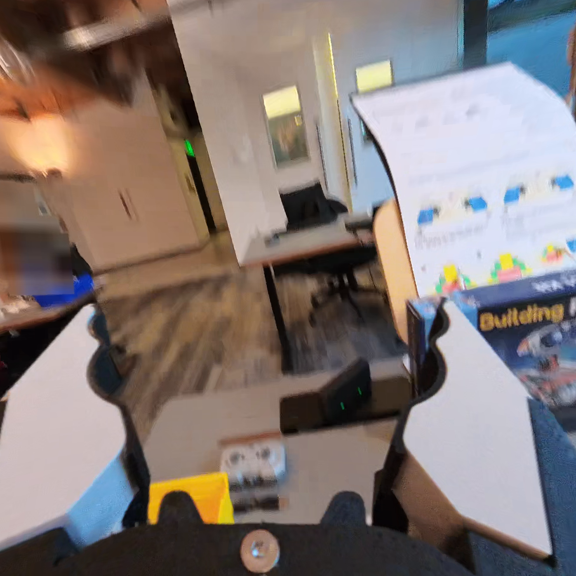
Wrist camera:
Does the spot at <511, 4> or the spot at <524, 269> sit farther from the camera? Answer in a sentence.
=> The spot at <511, 4>, it's more distant.
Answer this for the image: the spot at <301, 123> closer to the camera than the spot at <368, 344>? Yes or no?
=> no
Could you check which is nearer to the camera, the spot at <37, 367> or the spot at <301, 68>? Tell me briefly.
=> Closer: the spot at <37, 367>
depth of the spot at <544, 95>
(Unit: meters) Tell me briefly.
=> Roughly 0.56 m.
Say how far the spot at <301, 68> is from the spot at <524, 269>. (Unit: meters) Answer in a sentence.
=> It's about 4.41 m.
